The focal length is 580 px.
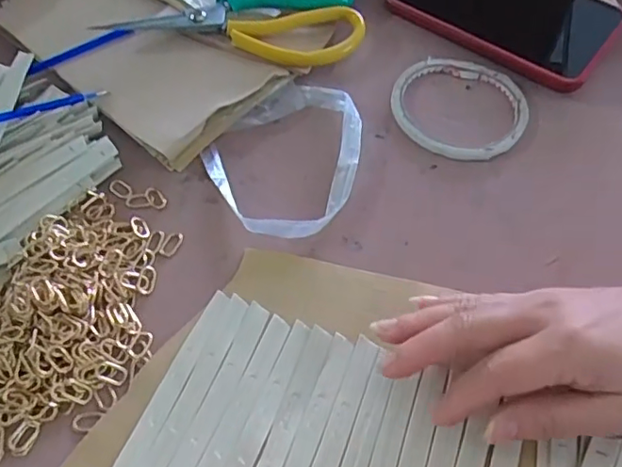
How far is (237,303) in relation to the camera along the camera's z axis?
1.106ft

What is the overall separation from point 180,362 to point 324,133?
0.182 metres

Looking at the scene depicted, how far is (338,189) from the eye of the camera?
1.220ft

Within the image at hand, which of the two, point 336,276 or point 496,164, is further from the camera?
point 496,164

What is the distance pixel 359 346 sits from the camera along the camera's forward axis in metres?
0.323

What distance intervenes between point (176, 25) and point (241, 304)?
219 millimetres

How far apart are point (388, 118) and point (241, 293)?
0.162 m

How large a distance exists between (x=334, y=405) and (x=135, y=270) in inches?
5.63

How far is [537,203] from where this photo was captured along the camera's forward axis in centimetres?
37.3

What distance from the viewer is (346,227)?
0.364 meters

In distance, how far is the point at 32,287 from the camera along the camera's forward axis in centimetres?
32.3

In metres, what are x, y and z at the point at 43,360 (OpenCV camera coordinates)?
(-0.145, 0.069, 0.315)

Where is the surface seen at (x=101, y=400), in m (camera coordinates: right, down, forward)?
(-0.114, 0.091, 0.315)

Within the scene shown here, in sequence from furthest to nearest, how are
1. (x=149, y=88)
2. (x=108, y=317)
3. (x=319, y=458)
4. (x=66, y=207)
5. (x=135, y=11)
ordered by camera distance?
(x=135, y=11) → (x=149, y=88) → (x=66, y=207) → (x=108, y=317) → (x=319, y=458)

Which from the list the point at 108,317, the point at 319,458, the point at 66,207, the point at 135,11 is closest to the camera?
the point at 319,458

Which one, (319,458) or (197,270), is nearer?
(319,458)

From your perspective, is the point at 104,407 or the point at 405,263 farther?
the point at 405,263

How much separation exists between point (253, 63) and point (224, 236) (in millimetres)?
141

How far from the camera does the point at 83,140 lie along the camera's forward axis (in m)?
0.379

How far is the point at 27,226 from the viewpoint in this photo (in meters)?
0.357

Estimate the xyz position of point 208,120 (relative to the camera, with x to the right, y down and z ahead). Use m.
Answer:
(-0.070, -0.077, 0.395)

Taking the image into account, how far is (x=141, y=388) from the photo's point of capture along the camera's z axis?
31.7cm

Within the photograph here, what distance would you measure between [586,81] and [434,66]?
105 mm
